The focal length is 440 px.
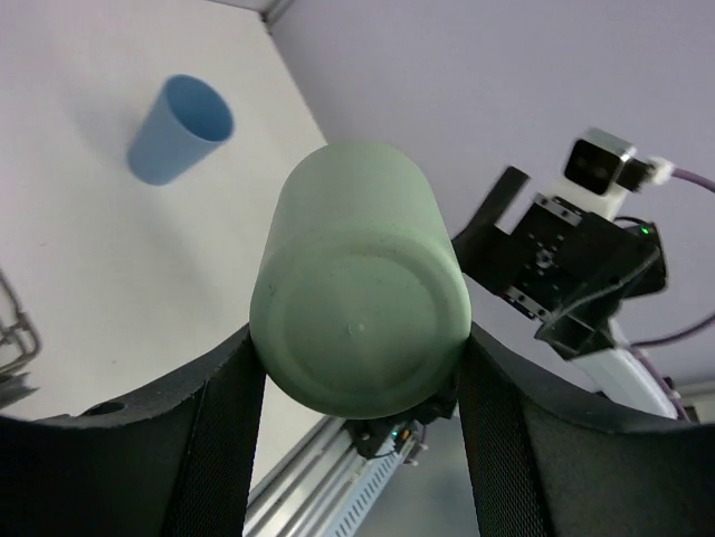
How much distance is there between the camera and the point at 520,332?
35.31 inches

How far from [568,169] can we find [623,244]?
80 mm

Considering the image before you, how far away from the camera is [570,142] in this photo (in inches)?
28.93

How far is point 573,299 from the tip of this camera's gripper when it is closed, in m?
0.216

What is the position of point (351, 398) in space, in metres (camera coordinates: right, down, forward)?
(-0.004, 0.037, 0.127)

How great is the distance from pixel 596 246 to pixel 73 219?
0.513 meters

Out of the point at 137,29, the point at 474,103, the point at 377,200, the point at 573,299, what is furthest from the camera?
the point at 474,103

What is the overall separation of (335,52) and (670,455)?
0.959 metres

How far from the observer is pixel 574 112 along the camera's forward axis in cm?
71.7

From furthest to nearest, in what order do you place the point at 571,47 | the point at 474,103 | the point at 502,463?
the point at 474,103 > the point at 571,47 > the point at 502,463

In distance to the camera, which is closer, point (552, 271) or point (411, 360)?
point (411, 360)

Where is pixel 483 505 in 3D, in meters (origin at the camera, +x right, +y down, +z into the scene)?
(0.030, 0.058, 0.108)

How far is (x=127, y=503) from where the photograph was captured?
6.1 centimetres

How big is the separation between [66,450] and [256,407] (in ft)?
0.254

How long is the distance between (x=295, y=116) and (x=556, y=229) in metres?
0.607

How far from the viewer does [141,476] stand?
6.0cm

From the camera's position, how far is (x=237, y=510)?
0.104m

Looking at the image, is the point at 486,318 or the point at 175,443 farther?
the point at 486,318

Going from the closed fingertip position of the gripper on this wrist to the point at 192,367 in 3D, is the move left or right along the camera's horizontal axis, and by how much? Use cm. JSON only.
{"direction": "left", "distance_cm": 3.7}

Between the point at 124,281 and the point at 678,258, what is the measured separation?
2.701 ft

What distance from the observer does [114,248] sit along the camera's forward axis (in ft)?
1.600

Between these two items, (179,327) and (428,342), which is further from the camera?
(179,327)

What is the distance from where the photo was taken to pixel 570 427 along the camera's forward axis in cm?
6.2

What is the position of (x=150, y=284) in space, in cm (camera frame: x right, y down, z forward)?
(-24.7, 1.6, 50.4)

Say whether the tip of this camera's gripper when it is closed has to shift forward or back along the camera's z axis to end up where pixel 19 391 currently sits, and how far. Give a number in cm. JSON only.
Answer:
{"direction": "forward", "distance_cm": 16.3}

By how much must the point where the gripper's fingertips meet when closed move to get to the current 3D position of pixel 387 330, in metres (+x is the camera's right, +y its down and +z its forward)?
(0.008, -0.002, -0.031)

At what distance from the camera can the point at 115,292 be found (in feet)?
1.548
